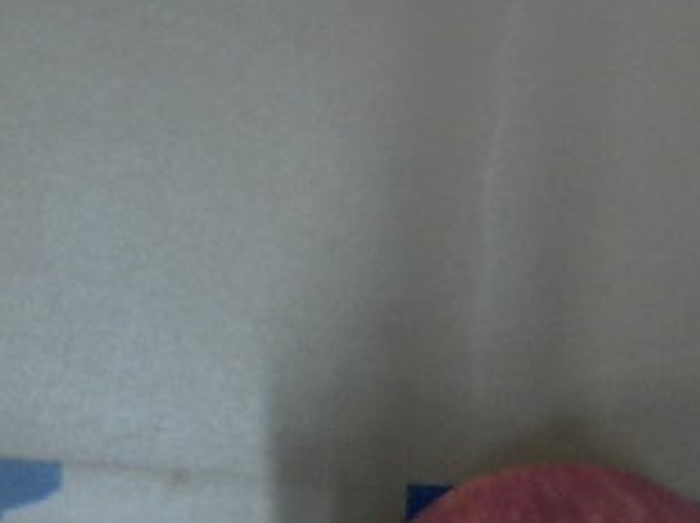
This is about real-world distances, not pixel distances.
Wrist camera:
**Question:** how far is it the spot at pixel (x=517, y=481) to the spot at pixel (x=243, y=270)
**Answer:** approximately 50mm

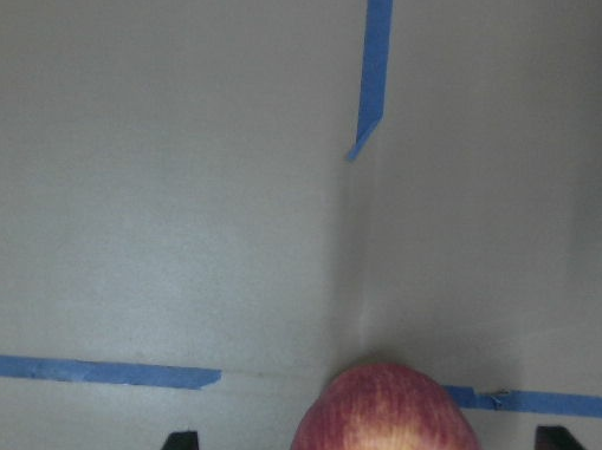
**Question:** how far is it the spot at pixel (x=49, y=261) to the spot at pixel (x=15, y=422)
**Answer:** approximately 70mm

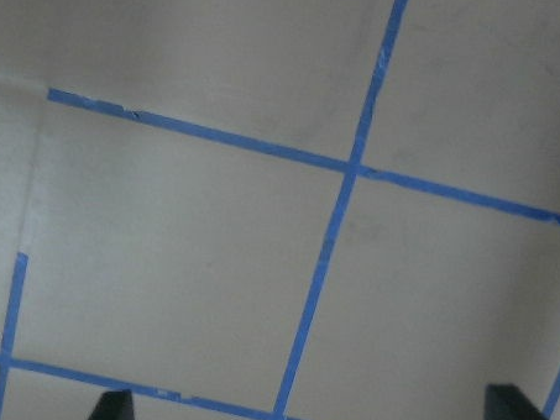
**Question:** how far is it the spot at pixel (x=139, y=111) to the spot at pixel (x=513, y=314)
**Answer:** approximately 361mm

